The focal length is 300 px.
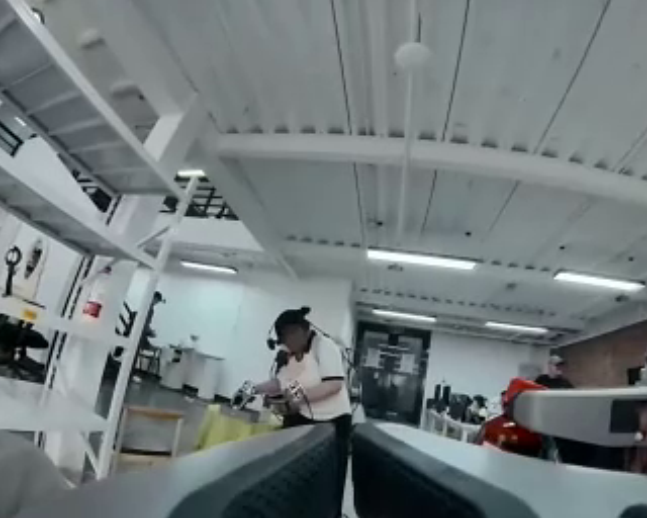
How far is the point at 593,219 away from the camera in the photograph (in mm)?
2470

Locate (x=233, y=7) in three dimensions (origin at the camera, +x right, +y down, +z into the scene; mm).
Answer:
(-559, -1540, 1557)

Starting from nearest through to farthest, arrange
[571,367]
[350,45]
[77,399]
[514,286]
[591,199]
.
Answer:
[77,399]
[350,45]
[591,199]
[514,286]
[571,367]

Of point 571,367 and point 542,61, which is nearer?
point 542,61

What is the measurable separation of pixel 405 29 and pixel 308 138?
3.769 feet

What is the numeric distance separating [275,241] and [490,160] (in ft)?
9.797

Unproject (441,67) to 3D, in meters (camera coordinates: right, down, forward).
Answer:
(0.721, -1.204, 1.670)

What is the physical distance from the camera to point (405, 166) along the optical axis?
221.5 centimetres

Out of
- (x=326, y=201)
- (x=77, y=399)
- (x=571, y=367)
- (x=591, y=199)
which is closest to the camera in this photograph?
(x=77, y=399)

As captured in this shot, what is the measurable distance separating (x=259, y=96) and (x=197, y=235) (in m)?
3.089

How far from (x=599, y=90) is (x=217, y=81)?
2657 mm

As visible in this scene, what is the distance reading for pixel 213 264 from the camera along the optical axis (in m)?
5.096

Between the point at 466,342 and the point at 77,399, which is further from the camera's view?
the point at 466,342

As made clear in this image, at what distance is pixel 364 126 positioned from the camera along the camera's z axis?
2291mm

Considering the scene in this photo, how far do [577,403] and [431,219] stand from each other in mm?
3339

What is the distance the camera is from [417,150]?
7.206ft

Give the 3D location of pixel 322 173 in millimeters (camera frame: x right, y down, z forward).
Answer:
(-13, -841, 2938)

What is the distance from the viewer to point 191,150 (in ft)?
8.602

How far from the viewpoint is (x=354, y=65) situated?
181.3 centimetres

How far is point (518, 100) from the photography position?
1.692 m

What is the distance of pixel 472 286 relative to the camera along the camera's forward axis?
13.935 ft

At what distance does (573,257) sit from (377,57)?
3.428 metres

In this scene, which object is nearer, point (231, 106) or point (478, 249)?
point (231, 106)
